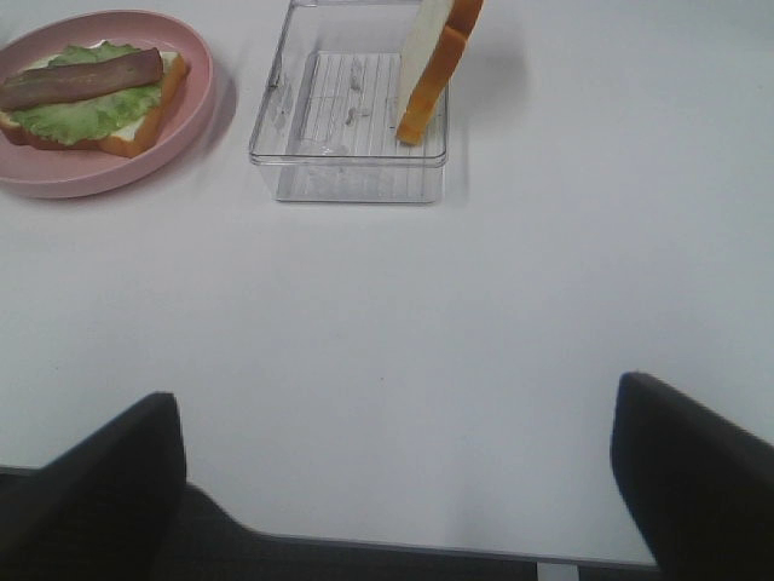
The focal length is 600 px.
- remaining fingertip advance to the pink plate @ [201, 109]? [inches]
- 14 in
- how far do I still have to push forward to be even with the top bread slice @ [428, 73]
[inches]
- 13 in
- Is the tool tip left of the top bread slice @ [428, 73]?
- yes
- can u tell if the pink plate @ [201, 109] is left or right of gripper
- left
